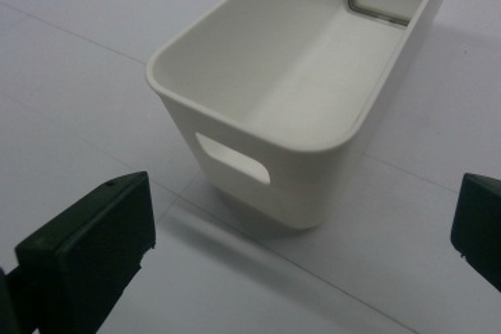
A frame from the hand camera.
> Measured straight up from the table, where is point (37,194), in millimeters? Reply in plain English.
Measured up from the table, point (37,194) is at 0 millimeters.
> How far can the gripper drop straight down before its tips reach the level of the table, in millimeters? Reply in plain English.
To bring its tips level with the table, the hand must descend 87 millimeters.
